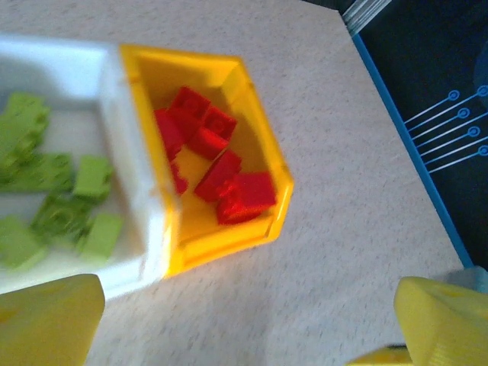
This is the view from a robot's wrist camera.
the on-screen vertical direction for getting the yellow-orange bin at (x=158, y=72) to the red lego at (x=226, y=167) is down
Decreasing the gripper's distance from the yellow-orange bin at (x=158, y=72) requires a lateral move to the left.
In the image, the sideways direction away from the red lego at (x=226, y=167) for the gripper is right.
